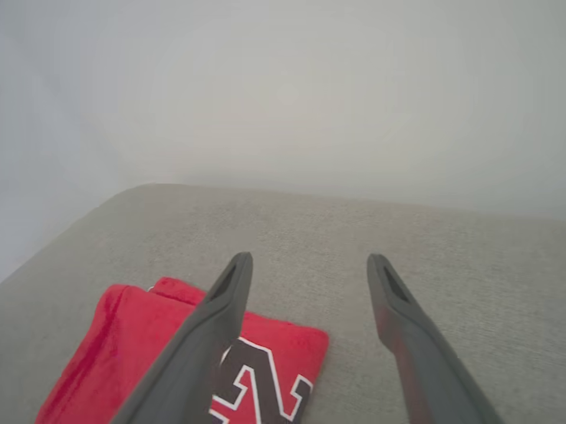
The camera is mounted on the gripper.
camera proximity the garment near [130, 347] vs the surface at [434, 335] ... the surface at [434, 335]
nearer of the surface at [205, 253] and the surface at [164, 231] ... the surface at [205, 253]
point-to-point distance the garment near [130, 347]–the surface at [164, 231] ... 248 millimetres
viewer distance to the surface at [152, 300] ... 278 millimetres
